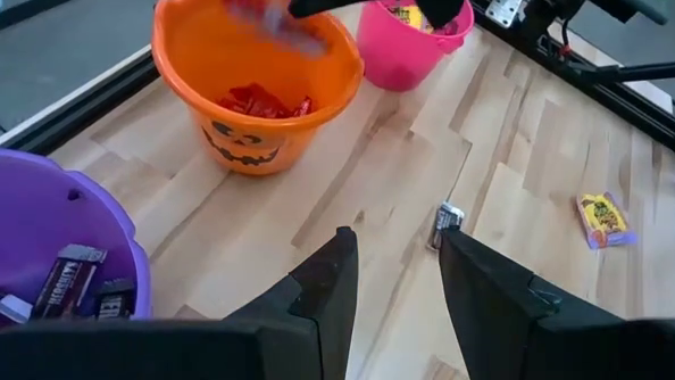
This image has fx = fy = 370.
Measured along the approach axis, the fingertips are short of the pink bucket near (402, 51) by 0.38 meters.
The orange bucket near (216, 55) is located 0.33 meters from the end effector's fingertips.
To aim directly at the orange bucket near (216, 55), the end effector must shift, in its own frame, up.
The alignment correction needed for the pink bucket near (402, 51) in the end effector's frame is 0.03 meters right and 0.05 meters up.
